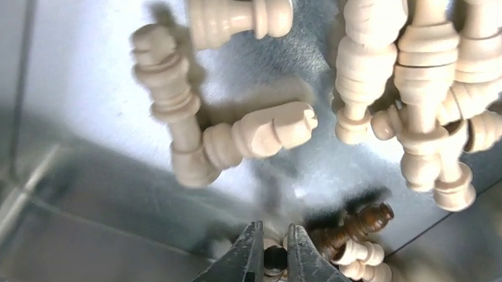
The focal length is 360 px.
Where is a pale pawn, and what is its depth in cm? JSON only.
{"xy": [222, 16], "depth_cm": 9.3}
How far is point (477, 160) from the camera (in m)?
0.147
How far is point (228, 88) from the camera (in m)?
0.122
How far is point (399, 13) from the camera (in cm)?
9.0
